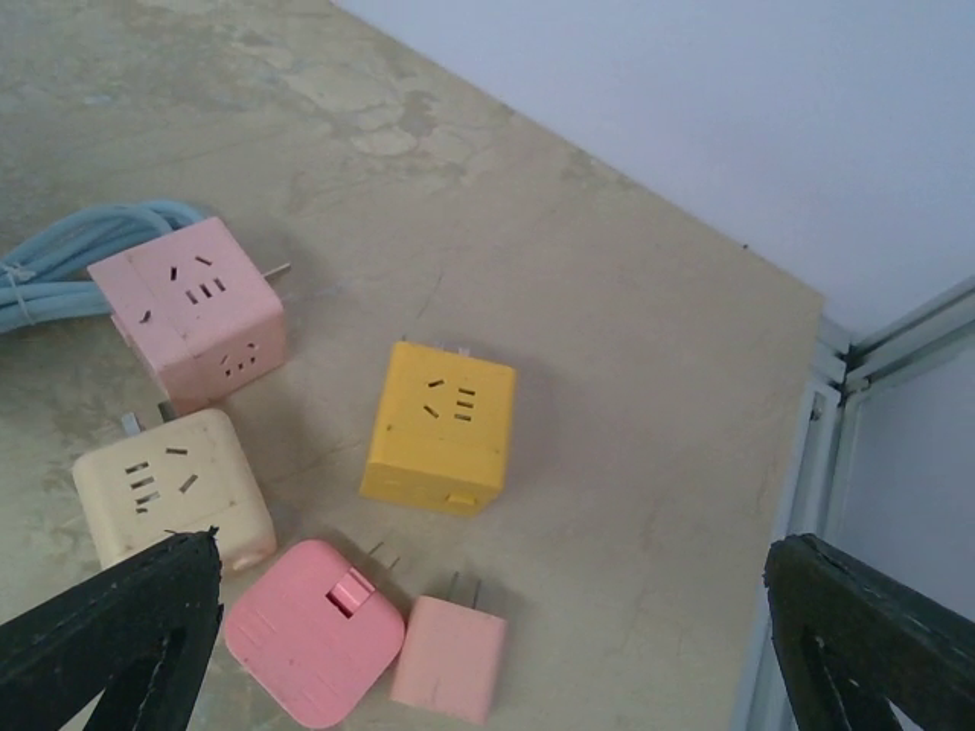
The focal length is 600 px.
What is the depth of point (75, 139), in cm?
34.2
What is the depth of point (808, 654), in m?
0.083
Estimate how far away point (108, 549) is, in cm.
20.8
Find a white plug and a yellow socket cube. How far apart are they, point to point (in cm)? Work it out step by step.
White plug: at (180, 475), depth ~ 22.3 cm
Yellow socket cube: at (442, 434), depth ~ 25.6 cm
Offset across the image ~ 9.7 cm
Depth offset = 25.6 - 22.3 = 3.3 cm
Distance = sqrt(offset across the image**2 + depth offset**2) = sqrt(9.7**2 + 3.3**2) = 10.2 cm
